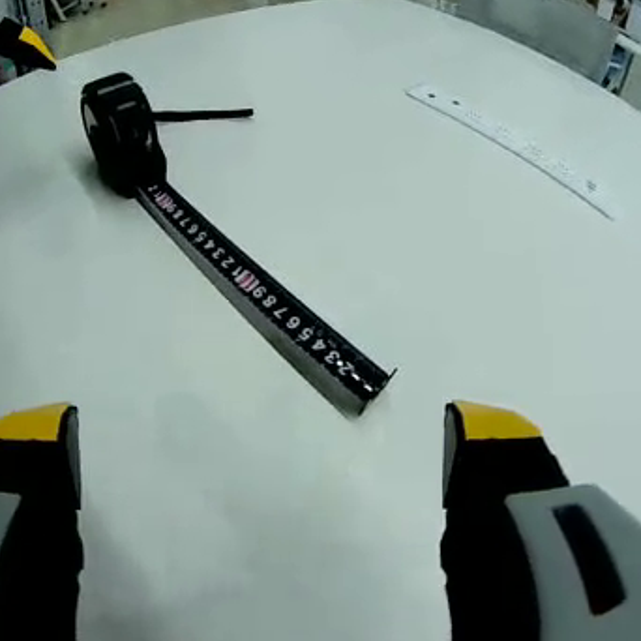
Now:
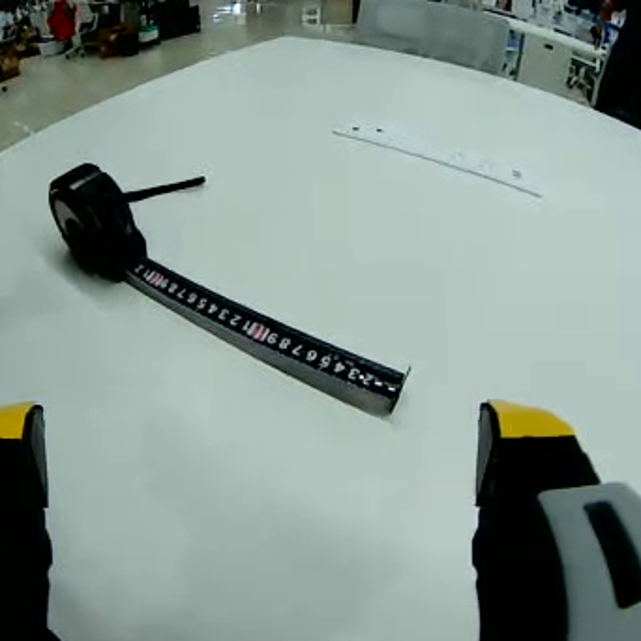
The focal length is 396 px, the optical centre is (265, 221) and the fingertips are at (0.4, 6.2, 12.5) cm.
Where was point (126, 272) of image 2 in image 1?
[138, 190]
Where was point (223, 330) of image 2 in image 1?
[212, 271]
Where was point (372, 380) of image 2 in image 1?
[350, 371]
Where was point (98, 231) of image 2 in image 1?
[117, 143]
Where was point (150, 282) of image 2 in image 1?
[159, 204]
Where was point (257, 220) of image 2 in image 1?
[293, 164]
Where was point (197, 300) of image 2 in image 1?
[197, 233]
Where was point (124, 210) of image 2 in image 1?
[146, 126]
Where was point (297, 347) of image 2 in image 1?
[281, 309]
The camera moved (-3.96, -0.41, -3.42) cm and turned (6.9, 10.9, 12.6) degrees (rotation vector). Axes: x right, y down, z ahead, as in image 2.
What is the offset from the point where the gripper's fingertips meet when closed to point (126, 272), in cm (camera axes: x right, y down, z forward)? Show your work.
Match in image 1: (138, 190)
Lens distortion: small
With the camera's turn undone = (138, 190) rotated by (-6.9, -10.9, -12.6) degrees = (50, 277)
Parallax in x = 50 - 126 = -76 px
Pixels from centre = 50 - 265 = -215 px
Depth = (focal length * move right - pixels from centre * move ahead) / parallax = (396 * (-3.96) - (-215) * (-3.42)) / (-76) = (-1568.16 - 735.3) / (-76) = -2303.46 / (-76) = 30.3 cm
Right of the camera ≈ -11.2 cm
Down from the camera ≈ 4.1 cm
Offset = (right, down, depth) - fingertips = (-11.2, 4.1, 30.3) - (0.4, 6.2, 12.5) = (-11.6, -2.1, 17.8) cm
Would the fingertips close on that exact spot? no
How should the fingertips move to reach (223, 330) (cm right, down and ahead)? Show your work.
Match in image 1: (212, 271)
Lens distortion: small
With the camera's turn undone = (212, 271) rotated by (-6.9, -10.9, -12.6) degrees = (149, 343)
Parallax in x = 149 - 223 = -74 px
Pixels from centre = 149 - 265 = -116 px
Depth = (focal length * move right - pixels from centre * move ahead) / parallax = (396 * (-3.96) - (-116) * (-3.42)) / (-74) = (-1568.16 - 396.72) / (-74) = -1964.88 / (-74) = 26.6 cm
Right of the camera ≈ -2.9 cm
Down from the camera ≈ 7.6 cm
Offset = (right, down, depth) - fingertips = (-2.9, 7.6, 26.6) - (0.4, 6.2, 12.5) = (-3.3, 1.4, 14.1) cm
Would the fingertips close on that exact spot? no
